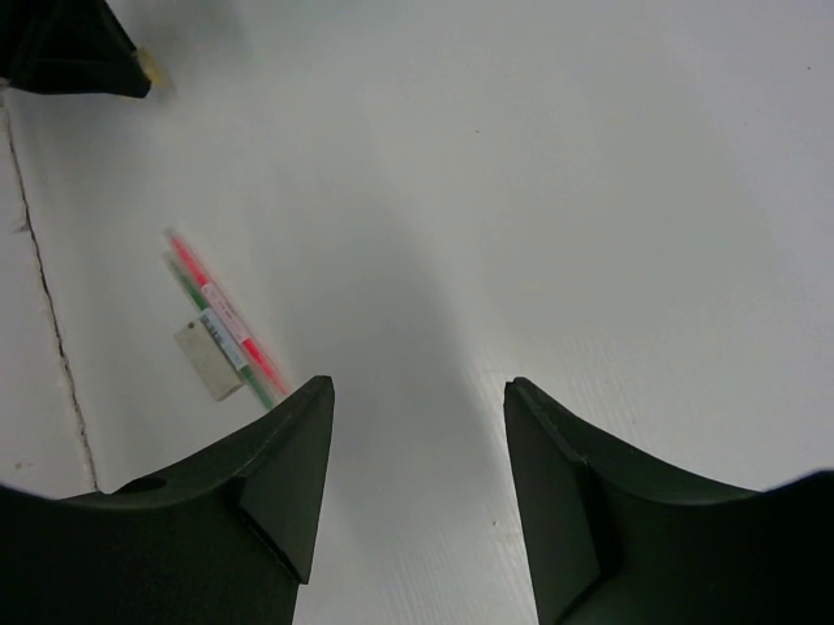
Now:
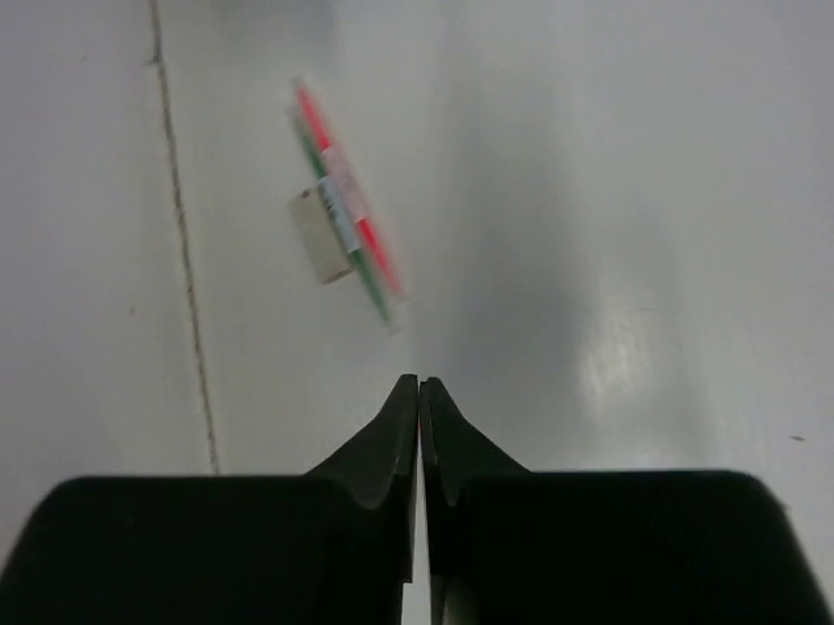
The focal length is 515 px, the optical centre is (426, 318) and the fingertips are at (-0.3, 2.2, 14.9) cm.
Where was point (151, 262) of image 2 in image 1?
[37, 413]
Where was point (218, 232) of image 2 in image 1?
[107, 372]
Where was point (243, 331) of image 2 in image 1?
[142, 461]
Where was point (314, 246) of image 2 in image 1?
[205, 370]
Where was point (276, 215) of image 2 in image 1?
[164, 348]
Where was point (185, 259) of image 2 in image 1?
[75, 404]
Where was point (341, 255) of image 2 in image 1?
[231, 373]
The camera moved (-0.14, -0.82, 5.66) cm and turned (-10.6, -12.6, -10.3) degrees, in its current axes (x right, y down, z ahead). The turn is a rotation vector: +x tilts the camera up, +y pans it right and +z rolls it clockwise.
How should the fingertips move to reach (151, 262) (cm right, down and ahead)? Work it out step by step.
Match in image 1: (37, 413)
Lens distortion: too large to triangulate
Depth ~ 33.2 cm
Right of the camera ~ -17.9 cm
Down from the camera ~ -3.7 cm
From the fingertips = (right, down, depth) - fingertips = (-17.9, -3.7, 33.2) - (-0.3, 2.2, 14.9) = (-17.6, -5.9, 18.3) cm
Between the fingers? no
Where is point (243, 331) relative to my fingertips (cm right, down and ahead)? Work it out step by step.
Match in image 1: (142, 461)
Lens distortion: small, but the shift is too small to rely on once the turn is undone
Depth ~ 31.7 cm
Right of the camera = (x - centre x) * depth / focal length = (243 - 426) * 31.7 / 515 = -11.3 cm
Down from the camera = (y - centre y) * depth / focal length = (331 - 318) * 31.7 / 515 = 0.8 cm
From the fingertips = (right, down, depth) - fingertips = (-11.3, 0.8, 31.7) - (-0.3, 2.2, 14.9) = (-11.0, -1.4, 16.8) cm
Between the fingers? no
